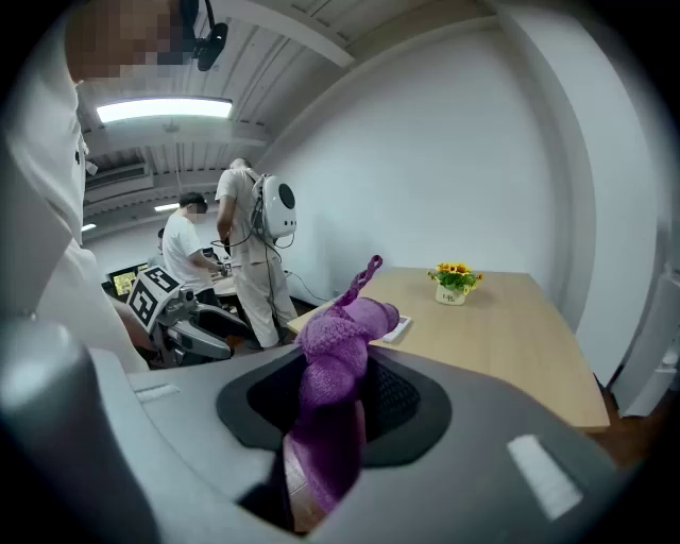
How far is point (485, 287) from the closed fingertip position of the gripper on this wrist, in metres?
0.857

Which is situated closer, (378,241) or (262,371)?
(262,371)

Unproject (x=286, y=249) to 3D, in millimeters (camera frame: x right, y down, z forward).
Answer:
(-817, -310, 2397)

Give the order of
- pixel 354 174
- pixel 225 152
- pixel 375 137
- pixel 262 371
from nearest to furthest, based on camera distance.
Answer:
pixel 262 371
pixel 375 137
pixel 354 174
pixel 225 152

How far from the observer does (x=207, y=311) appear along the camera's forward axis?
239 millimetres

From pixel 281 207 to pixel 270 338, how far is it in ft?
2.910

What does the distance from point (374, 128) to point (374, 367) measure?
155.1 cm

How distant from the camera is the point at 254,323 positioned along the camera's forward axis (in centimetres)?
100.4

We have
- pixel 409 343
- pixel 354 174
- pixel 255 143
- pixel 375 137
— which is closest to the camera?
pixel 409 343

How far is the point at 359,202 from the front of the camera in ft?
4.395

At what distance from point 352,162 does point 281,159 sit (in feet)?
4.355

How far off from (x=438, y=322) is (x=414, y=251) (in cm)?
75.3

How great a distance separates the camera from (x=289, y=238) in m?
2.235

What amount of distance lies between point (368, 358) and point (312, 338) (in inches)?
1.41

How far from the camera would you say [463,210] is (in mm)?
820

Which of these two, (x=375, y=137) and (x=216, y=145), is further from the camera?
(x=216, y=145)

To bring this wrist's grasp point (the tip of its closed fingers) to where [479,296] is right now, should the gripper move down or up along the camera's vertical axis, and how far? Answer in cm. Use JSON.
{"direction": "down", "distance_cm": 6.3}

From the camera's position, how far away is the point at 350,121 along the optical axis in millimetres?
1146

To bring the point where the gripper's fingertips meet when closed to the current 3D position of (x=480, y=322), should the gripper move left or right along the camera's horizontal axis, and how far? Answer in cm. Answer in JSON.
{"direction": "right", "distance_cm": 45.3}

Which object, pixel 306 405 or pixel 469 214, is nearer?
pixel 306 405

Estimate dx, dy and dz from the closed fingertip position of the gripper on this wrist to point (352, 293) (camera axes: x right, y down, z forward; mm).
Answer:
(16, -36, 1)

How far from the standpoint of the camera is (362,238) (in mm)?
1411

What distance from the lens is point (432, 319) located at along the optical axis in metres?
0.494

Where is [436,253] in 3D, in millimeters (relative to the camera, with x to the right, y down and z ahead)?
(668, -109, 1008)

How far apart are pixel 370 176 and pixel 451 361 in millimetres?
1332

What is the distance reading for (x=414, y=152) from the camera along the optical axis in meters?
0.913

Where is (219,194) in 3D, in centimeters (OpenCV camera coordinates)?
(-73.0, -45.3, 79.4)
